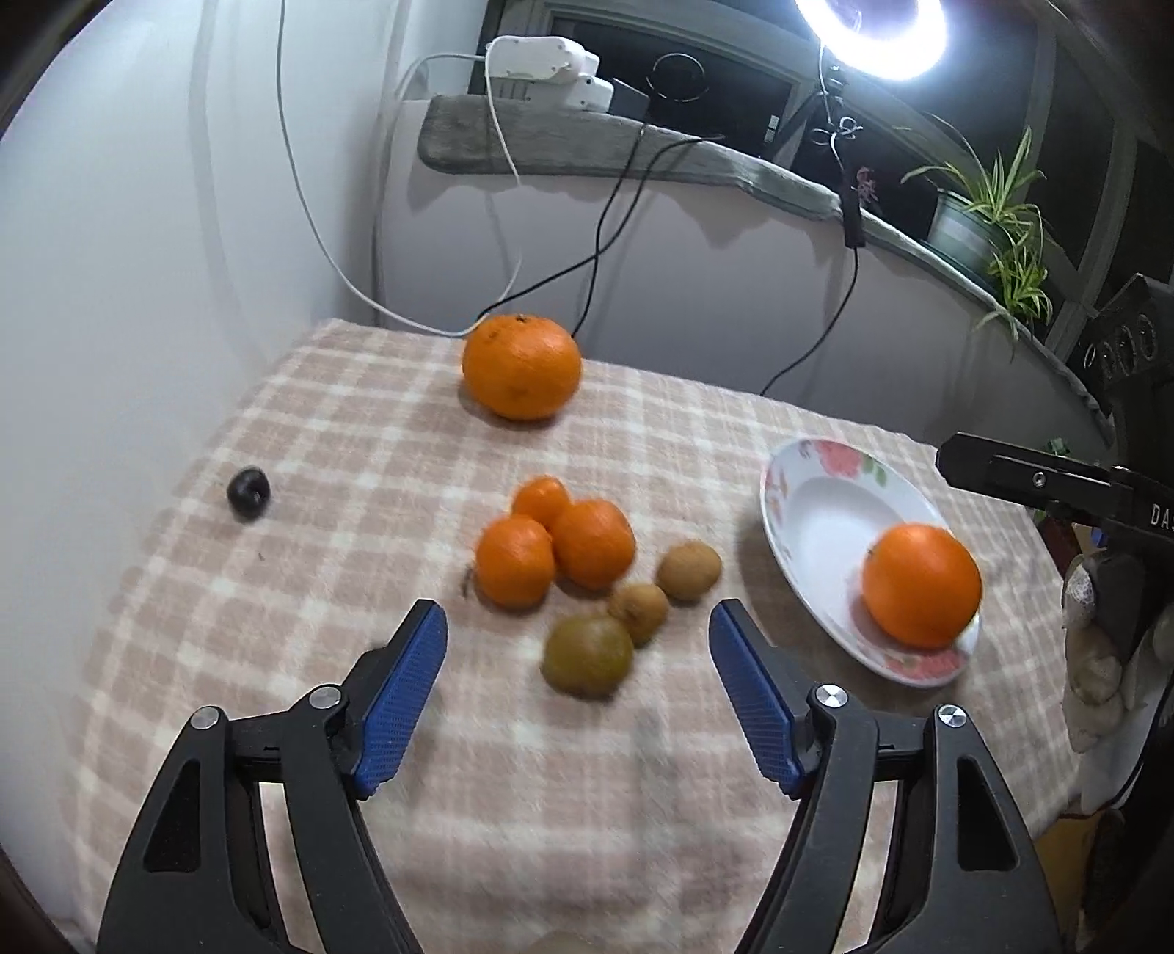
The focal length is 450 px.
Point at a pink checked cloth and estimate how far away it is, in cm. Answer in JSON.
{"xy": [629, 823], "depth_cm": 13.1}
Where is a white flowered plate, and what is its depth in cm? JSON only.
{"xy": [829, 501], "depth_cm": 26.6}
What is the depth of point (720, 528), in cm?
24.7
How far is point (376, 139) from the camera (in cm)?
31.0
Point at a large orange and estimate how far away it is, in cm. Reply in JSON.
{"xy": [519, 365], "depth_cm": 24.4}
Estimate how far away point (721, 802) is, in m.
0.139
